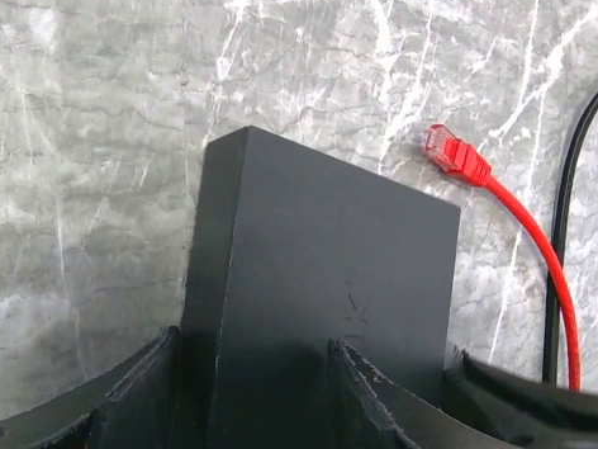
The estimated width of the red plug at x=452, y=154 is 15 mm.
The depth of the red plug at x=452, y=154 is 210 mm.
